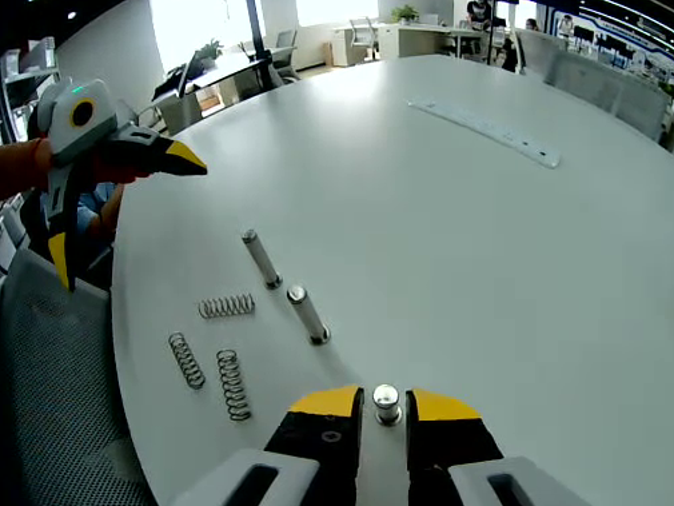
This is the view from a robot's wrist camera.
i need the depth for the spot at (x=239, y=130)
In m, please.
about 0.511 m

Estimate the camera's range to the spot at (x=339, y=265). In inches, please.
about 9.5 in

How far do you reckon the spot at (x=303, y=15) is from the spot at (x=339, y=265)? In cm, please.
about 489.9 cm

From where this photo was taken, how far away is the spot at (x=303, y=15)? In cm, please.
about 331.0 cm

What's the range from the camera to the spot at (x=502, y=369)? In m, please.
about 0.157 m

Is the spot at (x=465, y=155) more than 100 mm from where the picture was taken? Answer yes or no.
yes

